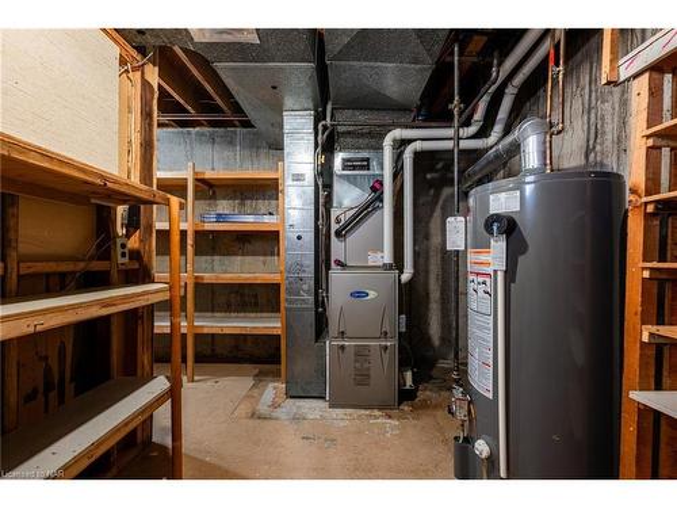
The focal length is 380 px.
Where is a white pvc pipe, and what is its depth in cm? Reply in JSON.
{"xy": [438, 146], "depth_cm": 232.5}
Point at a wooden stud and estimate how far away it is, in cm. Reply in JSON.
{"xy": [637, 283], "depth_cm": 119.7}
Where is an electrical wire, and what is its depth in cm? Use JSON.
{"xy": [88, 260], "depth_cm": 155.5}
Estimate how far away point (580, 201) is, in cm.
122.8
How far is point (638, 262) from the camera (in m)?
1.192
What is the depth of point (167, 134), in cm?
309.7
